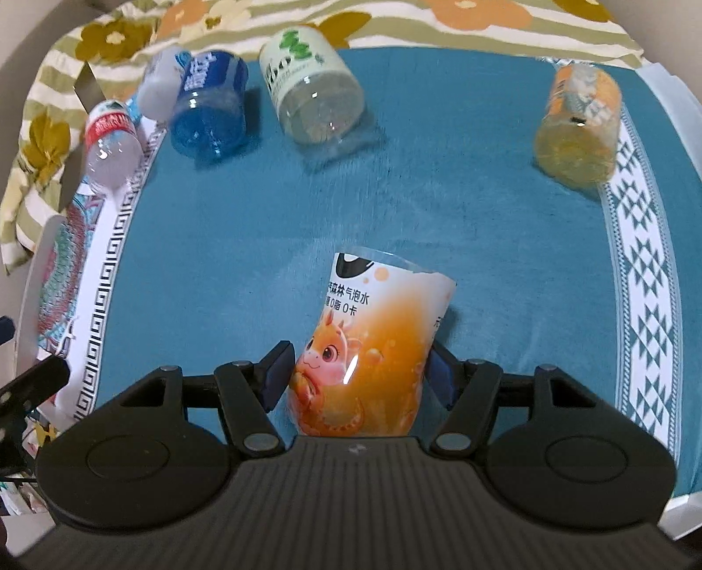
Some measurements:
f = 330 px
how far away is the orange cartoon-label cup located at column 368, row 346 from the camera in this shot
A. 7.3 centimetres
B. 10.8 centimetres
B
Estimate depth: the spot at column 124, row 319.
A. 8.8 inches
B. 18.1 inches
A
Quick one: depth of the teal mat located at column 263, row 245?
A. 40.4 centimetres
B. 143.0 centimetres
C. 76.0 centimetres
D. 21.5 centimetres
D
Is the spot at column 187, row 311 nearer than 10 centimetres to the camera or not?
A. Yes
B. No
B
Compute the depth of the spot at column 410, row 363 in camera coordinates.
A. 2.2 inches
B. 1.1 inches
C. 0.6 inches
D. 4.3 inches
D
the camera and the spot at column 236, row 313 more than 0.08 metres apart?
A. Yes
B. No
A
